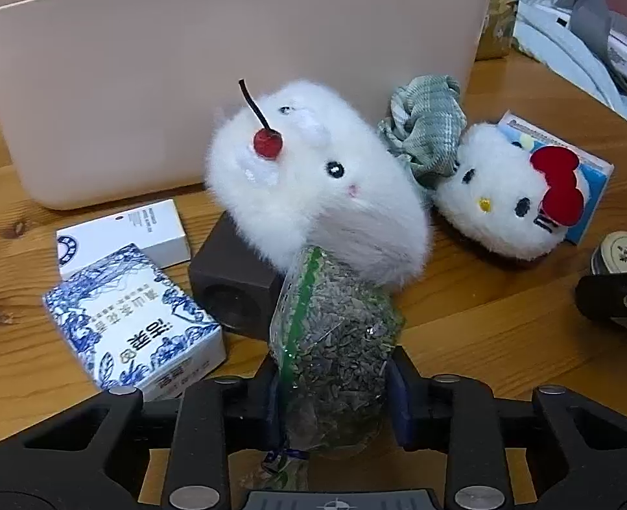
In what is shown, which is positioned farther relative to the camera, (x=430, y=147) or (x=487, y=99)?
(x=487, y=99)

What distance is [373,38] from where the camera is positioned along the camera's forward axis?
0.721 feet

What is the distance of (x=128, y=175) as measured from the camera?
0.756 feet

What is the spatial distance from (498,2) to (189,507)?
1.604ft

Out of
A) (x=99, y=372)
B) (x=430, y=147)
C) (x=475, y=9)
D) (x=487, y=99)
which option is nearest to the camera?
(x=99, y=372)

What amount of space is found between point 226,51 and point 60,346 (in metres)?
0.145

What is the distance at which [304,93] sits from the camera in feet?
0.573

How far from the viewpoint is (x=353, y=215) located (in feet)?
0.482

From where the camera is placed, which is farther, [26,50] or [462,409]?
[26,50]

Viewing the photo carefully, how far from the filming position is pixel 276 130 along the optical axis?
0.162 meters

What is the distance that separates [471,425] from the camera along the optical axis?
82 millimetres

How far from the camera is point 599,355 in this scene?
7.15 inches

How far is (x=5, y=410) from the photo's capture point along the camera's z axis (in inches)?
6.09

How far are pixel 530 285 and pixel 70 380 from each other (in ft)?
0.676

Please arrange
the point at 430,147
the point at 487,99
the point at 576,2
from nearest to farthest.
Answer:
the point at 430,147 < the point at 487,99 < the point at 576,2

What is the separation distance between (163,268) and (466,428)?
16.6 centimetres

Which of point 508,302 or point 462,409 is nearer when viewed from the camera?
point 462,409

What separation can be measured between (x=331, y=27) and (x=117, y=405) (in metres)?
0.186

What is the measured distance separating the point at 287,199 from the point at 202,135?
9.6cm

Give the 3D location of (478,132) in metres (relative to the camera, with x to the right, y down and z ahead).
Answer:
(0.079, -0.059, 0.218)

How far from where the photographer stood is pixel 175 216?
21.8 centimetres

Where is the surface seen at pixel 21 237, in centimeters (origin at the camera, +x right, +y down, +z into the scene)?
(-15.8, -0.9, 22.7)

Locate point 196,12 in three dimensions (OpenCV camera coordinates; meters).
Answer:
(-0.050, -0.100, 0.180)
